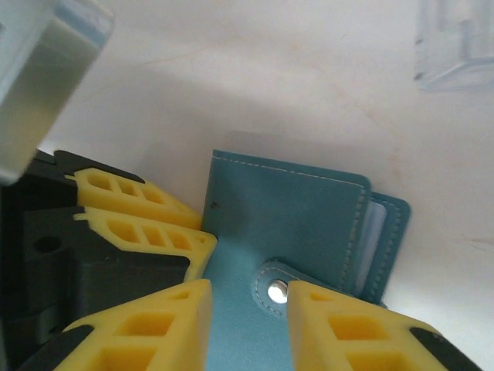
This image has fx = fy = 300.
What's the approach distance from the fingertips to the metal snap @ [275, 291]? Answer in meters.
Looks like 0.023 m.
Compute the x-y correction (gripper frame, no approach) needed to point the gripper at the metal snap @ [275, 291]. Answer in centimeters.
The gripper should go 1.1 cm right and 2.3 cm down.
